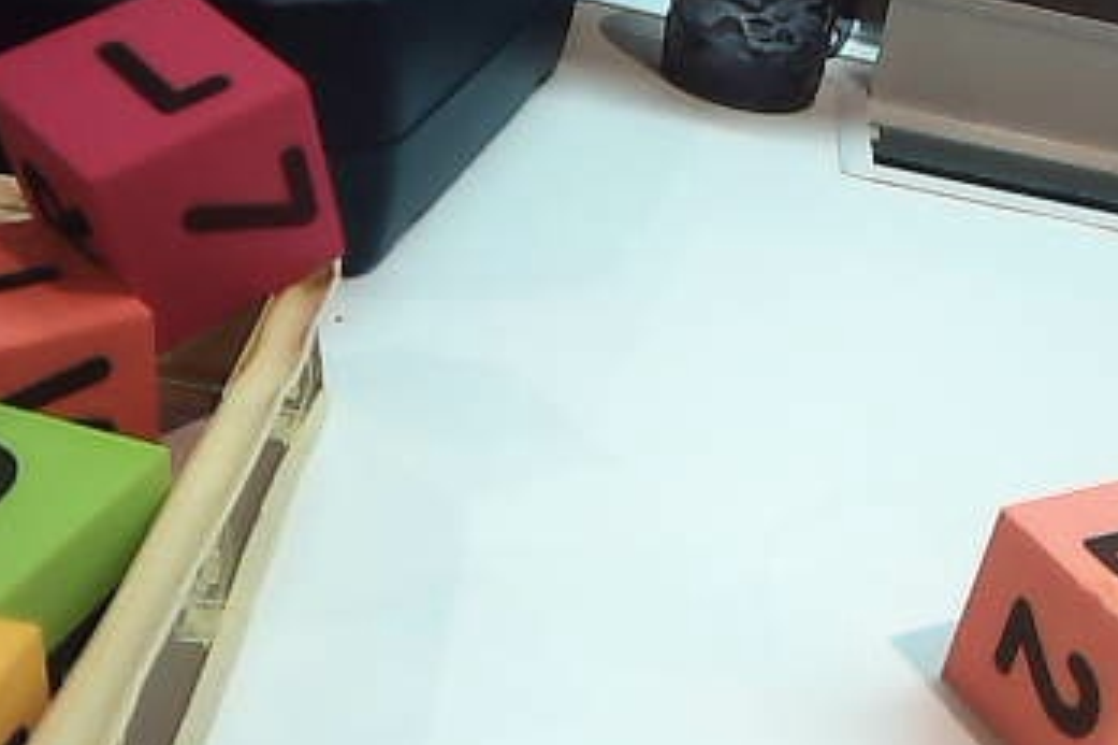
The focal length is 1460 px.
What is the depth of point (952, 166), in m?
0.640
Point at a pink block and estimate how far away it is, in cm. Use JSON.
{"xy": [162, 140], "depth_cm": 30.4}
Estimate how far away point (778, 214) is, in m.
0.562
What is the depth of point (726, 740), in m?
0.317
